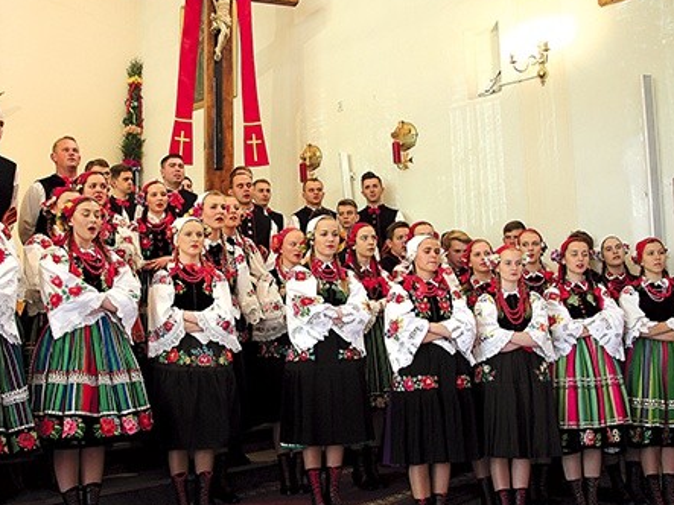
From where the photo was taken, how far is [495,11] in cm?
612

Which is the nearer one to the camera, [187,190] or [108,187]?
[108,187]

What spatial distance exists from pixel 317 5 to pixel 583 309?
4.21m

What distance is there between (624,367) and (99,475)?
2796mm

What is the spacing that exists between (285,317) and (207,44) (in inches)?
116

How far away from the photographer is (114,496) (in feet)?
12.3

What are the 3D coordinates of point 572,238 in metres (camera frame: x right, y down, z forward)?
(1.30, -0.08, 4.58)

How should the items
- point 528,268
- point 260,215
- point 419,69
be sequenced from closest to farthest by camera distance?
point 528,268 → point 260,215 → point 419,69

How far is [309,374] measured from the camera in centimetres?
385

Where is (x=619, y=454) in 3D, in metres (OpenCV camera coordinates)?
(1.62, 1.15, 4.74)

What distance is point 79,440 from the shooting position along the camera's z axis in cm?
319

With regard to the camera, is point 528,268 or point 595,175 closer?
point 528,268

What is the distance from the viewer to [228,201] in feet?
13.7

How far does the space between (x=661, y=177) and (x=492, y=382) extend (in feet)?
7.03

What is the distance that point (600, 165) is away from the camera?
18.1 feet

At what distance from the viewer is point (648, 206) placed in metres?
5.25

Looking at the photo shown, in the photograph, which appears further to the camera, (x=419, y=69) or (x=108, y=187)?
(x=419, y=69)

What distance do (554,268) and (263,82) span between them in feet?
11.6

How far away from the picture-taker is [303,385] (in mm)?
3849

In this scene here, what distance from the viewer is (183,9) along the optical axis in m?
6.56

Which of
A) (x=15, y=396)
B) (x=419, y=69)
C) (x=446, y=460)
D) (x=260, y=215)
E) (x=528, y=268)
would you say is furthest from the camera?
(x=419, y=69)

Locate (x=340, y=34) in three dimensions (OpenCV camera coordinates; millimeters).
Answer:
(25, -1911, 7168)

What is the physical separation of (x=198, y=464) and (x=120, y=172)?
1875 millimetres
